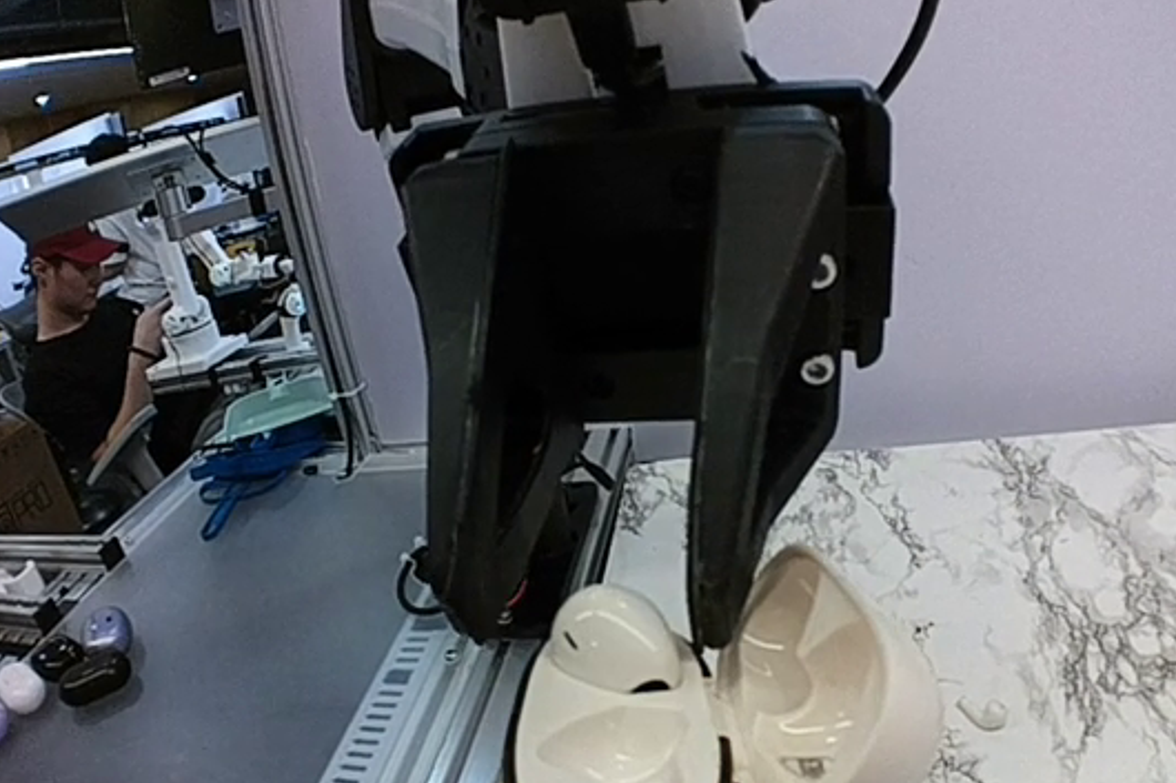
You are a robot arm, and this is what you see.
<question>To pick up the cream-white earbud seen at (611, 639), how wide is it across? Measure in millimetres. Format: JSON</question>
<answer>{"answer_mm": 15}</answer>
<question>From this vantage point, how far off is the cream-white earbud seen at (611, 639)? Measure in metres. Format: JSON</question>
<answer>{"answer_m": 0.084}</answer>
